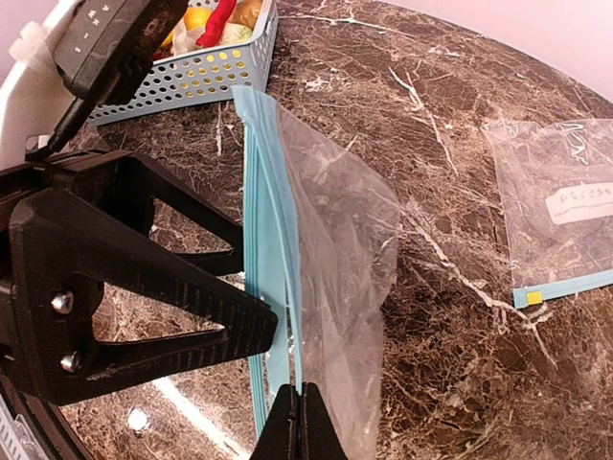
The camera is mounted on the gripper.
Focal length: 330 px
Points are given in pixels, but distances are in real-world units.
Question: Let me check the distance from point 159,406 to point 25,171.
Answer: 22.7 centimeters

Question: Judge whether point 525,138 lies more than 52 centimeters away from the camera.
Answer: No

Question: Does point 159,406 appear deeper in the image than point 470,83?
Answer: No

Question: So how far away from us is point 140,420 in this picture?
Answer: 22.9 centimeters

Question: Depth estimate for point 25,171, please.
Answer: 8.3 centimeters

